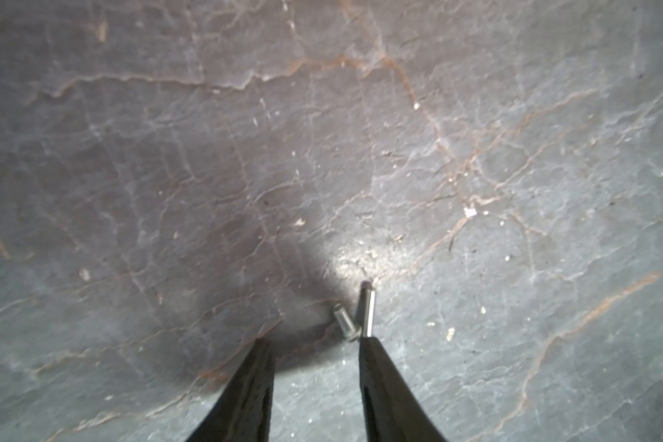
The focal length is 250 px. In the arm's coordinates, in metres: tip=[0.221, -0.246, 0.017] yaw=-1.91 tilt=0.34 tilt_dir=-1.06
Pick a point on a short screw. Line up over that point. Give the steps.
Short screw: at (343, 322)
Spot straight below the gripper: (308, 343)
Error right in the picture ≈ 0.014 m
Error up in the picture ≈ 0.007 m
Picture right, in the arm's axes = (cos(yaw), sin(yaw)) = (cos(-1.91), sin(-1.91)) = (-0.333, -0.943)
Picture up, in the arm's axes = (-sin(yaw), cos(yaw)) = (0.943, -0.333)
Move = error right × picture right + error up × picture up = 0.014 × (-0.333, -0.943) + 0.007 × (0.943, -0.333) = (0.002, -0.016) m
New position = tip + move = (0.221, -0.246) + (0.002, -0.016) = (0.223, -0.262) m
Length of the move = √(0.002² + (-0.016)²) = 0.016 m
Already lined up (within 0.02 m)? 0.016 < 0.02, so yes
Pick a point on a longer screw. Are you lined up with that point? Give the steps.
Longer screw: at (367, 311)
Spot straight below the gripper: (308, 343)
Error right in the picture ≈ 0.025 m
Error up in the picture ≈ 0.011 m
Picture right, in the arm's axes = (cos(yaw), sin(yaw)) = (cos(-1.91), sin(-1.91)) = (-0.333, -0.943)
Picture up, in the arm's axes = (-sin(yaw), cos(yaw)) = (0.943, -0.333)
Move = error right × picture right + error up × picture up = 0.025 × (-0.333, -0.943) + 0.011 × (0.943, -0.333) = (0.002, -0.027) m
New position = tip + move = (0.221, -0.246) + (0.002, -0.027) = (0.223, -0.273) m
Length of the move = √(0.002² + (-0.027)²) = 0.027 m
Lined up (within 0.02 m)? 0.027 ≥ 0.02, so no
